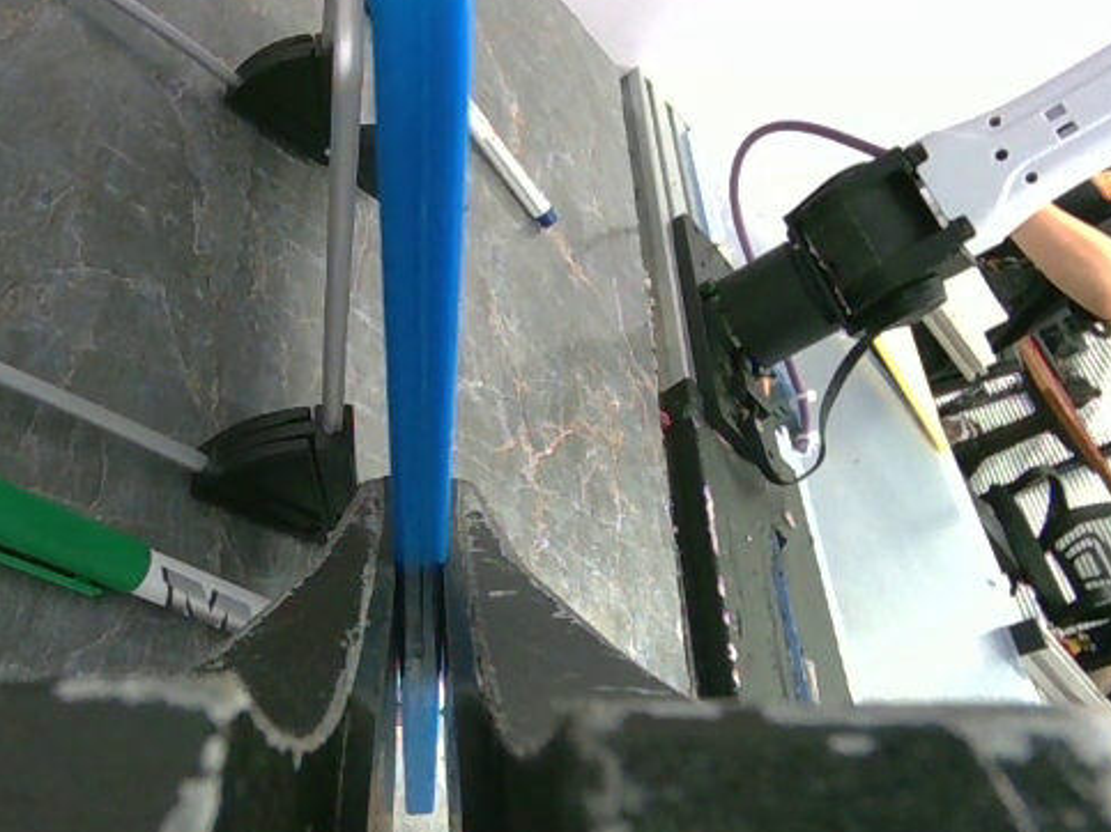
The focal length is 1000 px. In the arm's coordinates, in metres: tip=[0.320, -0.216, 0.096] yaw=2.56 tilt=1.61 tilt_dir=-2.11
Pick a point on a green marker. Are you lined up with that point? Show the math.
Green marker: pixel (10, 525)
Where the gripper would land if lowered vertically: (108, 693)
Offset right in the picture ≈ -0.032 m
Offset up in the picture ≈ 0.020 m
Picture right, in the arm's axes = (cos(yaw), sin(yaw)) = (cos(2.56), sin(2.56)) = (-0.836, 0.549)
Picture up, in the arm's axes = (-sin(yaw), cos(yaw)) = (-0.549, -0.836)
Move = offset right * picture right + offset up * picture up = -0.032 * (-0.836, 0.549) + 0.020 * (-0.549, -0.836) = (0.016, -0.034) m
New position = tip + move = (0.320, -0.216) + (0.016, -0.034) = (0.336, -0.250) m
Length of the move = sqrt(0.016^2 + (-0.034)^2) = 0.038 m
Lined up (within 0.02 m)? 0.038 >= 0.02, so no
